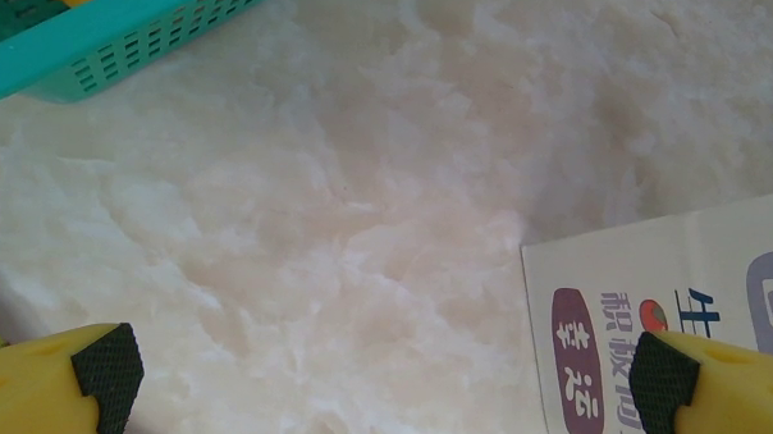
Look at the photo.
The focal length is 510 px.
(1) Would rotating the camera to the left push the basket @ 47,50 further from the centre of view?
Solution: no
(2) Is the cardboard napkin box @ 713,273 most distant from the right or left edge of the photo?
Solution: left
